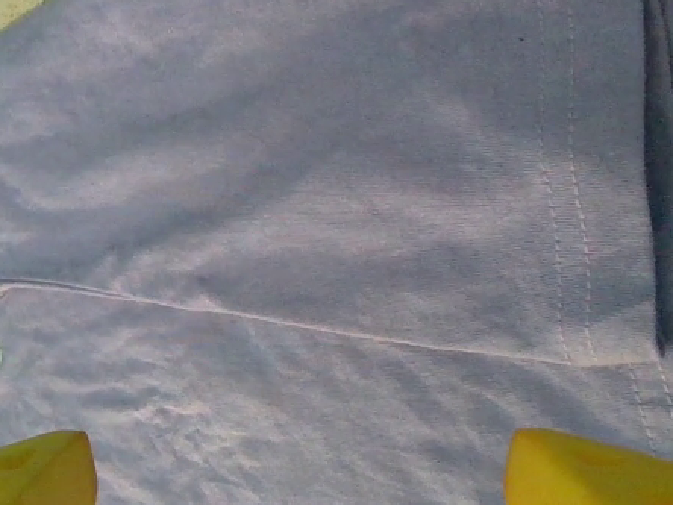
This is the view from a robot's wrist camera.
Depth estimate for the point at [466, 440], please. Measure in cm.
17.4
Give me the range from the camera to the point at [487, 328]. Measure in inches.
6.5
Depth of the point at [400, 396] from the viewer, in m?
0.184
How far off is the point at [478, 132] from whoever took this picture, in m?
0.158
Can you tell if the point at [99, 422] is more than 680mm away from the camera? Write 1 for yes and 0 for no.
0
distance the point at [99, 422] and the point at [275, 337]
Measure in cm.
12.7
